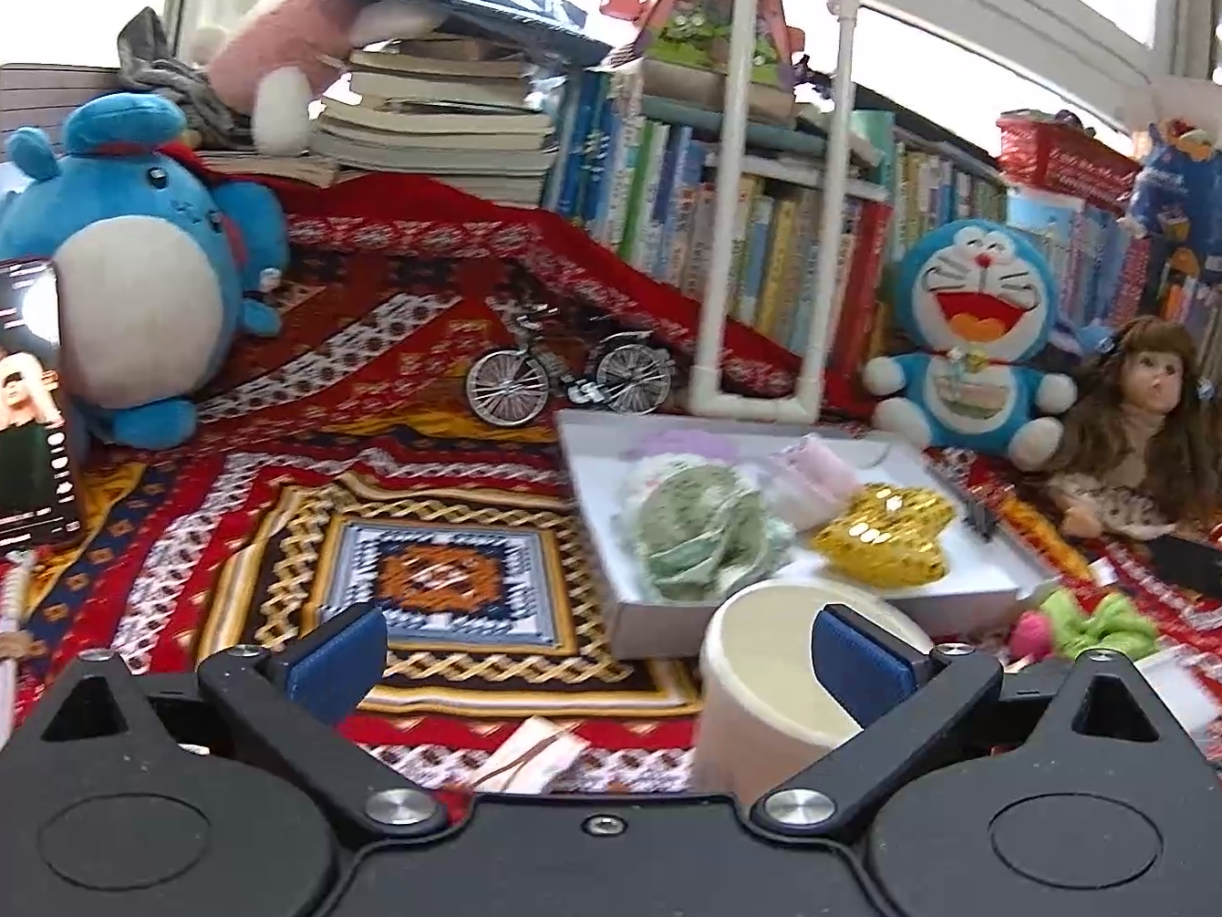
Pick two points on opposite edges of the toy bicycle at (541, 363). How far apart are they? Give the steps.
True size ≈ 17.4 cm
Edge pixels: (468, 372), (666, 350)
Size in the image = sqrt((666 - 468)^2 + (372 - 350)^2) = 199 px
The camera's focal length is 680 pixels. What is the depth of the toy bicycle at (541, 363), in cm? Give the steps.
Distance from the camera = focal length * true size / size in the image = 680 * 17.4 / 199 = 59.5 cm
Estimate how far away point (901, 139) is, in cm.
64.9
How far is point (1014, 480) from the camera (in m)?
0.583
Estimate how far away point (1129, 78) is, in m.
0.726
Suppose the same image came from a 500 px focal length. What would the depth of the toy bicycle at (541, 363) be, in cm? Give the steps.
Distance from the camera = focal length * true size / size in the image = 500 * 17.4 / 199 = 43.7 cm
